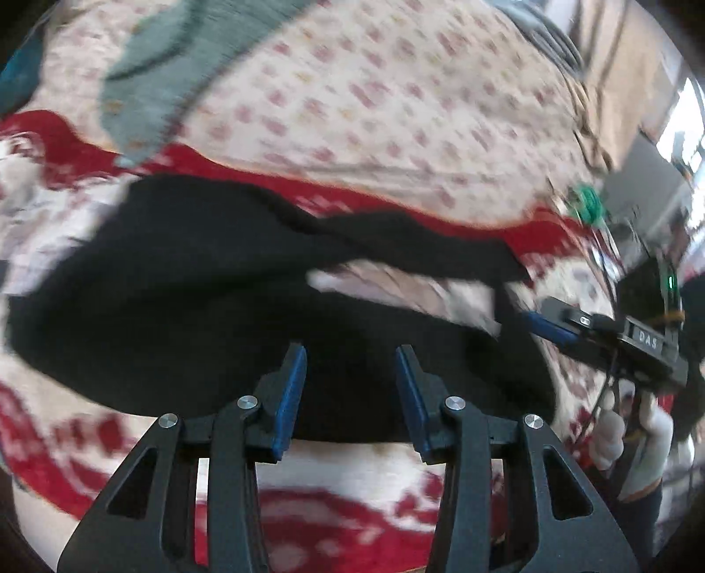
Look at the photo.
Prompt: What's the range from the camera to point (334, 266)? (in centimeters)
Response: 26.1

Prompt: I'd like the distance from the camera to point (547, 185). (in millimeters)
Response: 490

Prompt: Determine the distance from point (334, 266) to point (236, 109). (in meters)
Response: 0.332

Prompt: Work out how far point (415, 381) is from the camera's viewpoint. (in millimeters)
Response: 92

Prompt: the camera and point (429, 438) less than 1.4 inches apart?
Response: no

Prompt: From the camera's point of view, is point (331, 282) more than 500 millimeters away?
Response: no

